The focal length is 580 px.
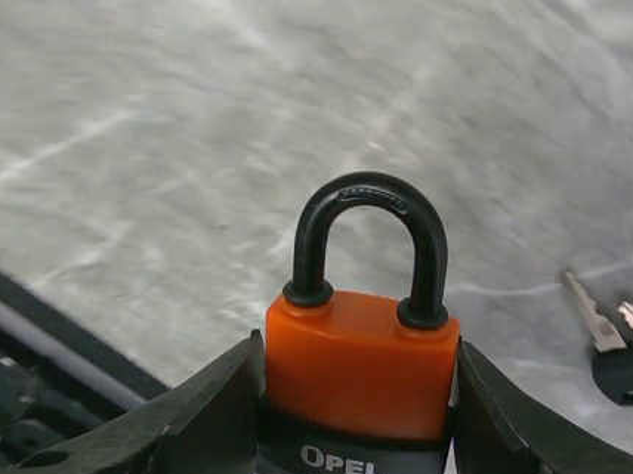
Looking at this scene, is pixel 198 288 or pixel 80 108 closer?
pixel 80 108

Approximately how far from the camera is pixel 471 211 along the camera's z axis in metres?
0.17

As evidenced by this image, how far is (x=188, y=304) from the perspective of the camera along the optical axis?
210 millimetres

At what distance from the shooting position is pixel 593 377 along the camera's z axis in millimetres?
184

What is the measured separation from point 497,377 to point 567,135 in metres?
0.08

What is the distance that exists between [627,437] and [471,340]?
0.07 meters

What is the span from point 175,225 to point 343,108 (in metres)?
0.07

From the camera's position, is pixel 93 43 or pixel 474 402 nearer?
pixel 474 402

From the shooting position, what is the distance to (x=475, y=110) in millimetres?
157

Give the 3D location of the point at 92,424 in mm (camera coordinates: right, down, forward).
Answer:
(-95, 80, 250)

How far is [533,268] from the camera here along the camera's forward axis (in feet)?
0.57

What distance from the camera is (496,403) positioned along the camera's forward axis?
0.309ft

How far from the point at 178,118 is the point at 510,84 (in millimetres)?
95

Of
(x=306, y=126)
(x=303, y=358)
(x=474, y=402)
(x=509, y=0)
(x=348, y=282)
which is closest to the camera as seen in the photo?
(x=474, y=402)

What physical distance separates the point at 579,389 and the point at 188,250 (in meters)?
0.14

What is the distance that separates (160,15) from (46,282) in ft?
0.36

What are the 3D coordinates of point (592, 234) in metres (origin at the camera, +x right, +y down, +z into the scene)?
(0.082, -0.001, 0.166)

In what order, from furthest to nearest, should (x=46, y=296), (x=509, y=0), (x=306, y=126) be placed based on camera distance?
(x=46, y=296) > (x=306, y=126) > (x=509, y=0)

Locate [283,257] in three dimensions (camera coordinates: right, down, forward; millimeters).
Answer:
(-11, 7, 192)

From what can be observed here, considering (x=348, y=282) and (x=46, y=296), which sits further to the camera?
(x=46, y=296)

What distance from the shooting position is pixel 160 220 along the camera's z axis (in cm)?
19.5

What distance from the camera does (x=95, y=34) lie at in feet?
0.56

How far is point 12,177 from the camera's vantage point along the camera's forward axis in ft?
0.65
